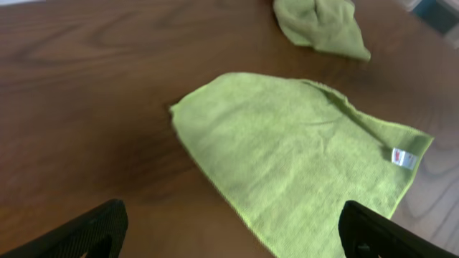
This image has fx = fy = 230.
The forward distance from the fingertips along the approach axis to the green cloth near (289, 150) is 0.206 m.
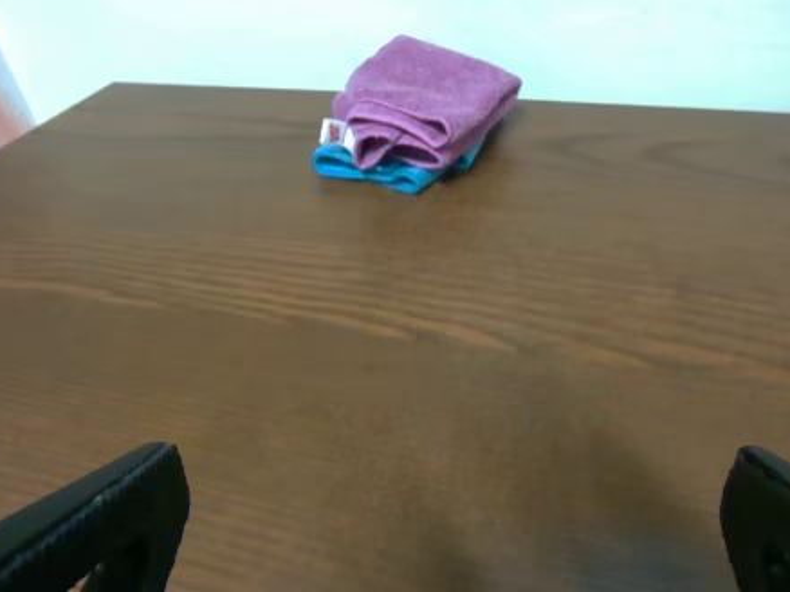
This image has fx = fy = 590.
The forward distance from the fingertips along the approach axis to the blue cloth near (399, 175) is 0.377 m.
